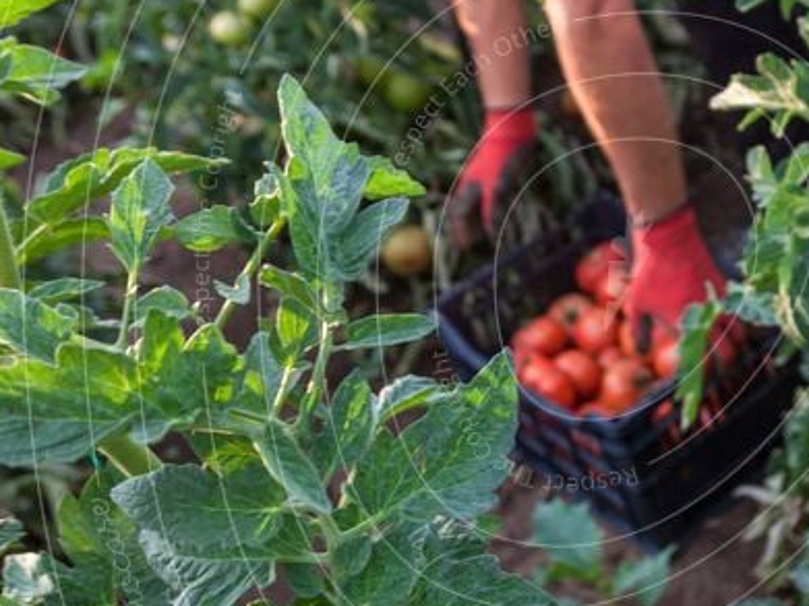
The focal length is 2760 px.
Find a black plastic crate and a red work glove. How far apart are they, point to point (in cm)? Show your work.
Black plastic crate: pixel (632, 441), depth ≈ 313.6 cm
Red work glove: pixel (669, 274), depth ≈ 333.9 cm
Gap across the image ≈ 20.0 cm
Depth gap = 333.9 - 313.6 = 20.3 cm
Total distance = sqrt(gap across the image^2 + depth gap^2) = sqrt(20.0^2 + 20.3^2) = 28.5 cm
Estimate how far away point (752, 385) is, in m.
3.243
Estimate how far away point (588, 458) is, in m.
3.212
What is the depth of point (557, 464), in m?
3.300
